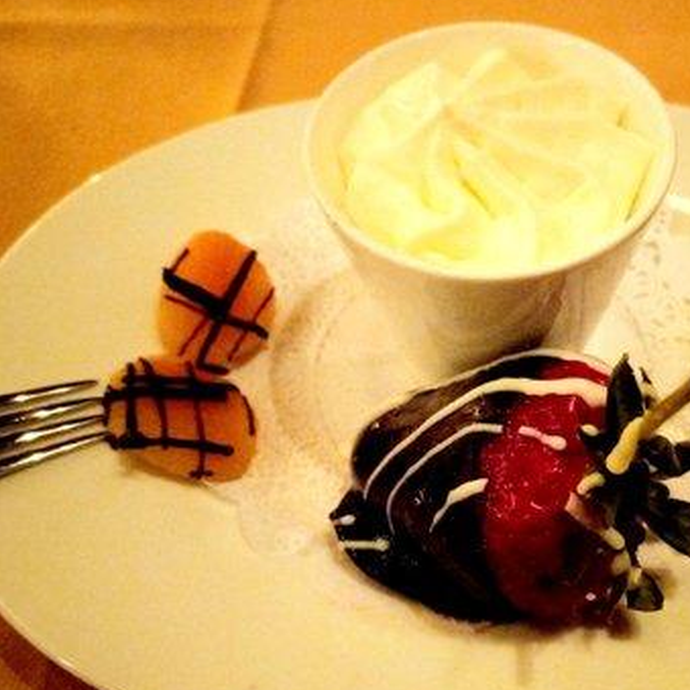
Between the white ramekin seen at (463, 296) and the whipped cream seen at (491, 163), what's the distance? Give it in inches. It's about 1.2 inches.
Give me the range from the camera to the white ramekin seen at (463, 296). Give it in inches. I'd estimate 7.2 inches.
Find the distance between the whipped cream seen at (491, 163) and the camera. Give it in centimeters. The camera is 20.0 centimeters from the whipped cream seen at (491, 163).
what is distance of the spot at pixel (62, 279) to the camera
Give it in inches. It's about 8.9 inches away.
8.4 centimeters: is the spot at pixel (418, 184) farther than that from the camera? yes
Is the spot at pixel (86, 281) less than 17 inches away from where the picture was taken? yes
